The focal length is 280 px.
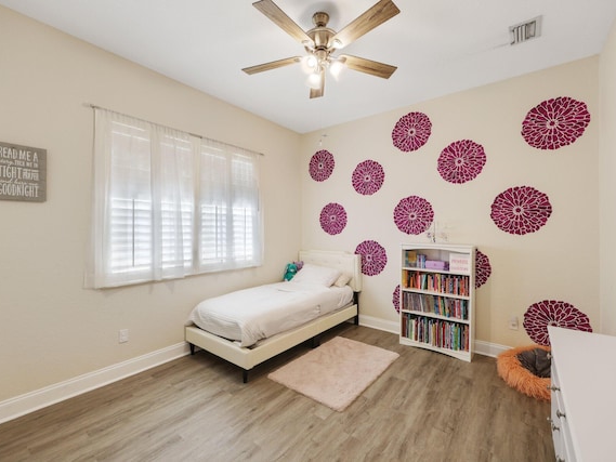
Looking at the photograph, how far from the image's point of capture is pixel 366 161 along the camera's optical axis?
371 centimetres

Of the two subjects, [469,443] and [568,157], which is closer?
[469,443]

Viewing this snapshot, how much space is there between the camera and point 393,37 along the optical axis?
2.17m

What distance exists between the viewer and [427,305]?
3008 mm

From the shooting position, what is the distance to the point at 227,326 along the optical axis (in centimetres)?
245

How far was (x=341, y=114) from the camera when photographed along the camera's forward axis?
364 cm

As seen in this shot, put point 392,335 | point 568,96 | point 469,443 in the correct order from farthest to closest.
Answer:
point 392,335 → point 568,96 → point 469,443

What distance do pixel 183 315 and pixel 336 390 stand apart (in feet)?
5.56

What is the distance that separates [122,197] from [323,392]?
7.73 ft

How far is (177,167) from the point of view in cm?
274

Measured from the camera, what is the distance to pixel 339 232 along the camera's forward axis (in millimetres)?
3966

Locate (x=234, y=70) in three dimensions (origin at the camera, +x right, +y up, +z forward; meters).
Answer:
(-0.71, 1.53, 2.62)

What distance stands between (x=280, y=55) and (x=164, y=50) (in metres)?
0.99

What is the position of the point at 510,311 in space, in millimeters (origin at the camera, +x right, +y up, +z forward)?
(2021, -800, 2784)

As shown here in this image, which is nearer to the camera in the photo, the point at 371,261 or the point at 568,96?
the point at 568,96

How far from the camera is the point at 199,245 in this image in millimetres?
2963

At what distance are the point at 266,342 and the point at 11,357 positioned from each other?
1788 mm

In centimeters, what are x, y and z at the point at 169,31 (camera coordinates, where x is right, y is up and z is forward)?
(-107, 153, 210)

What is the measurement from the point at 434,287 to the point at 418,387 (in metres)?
1.06

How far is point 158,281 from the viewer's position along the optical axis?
8.67 feet

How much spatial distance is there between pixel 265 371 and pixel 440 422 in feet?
4.74

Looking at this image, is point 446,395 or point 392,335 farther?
point 392,335

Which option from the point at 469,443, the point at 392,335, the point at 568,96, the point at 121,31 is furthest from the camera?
the point at 392,335
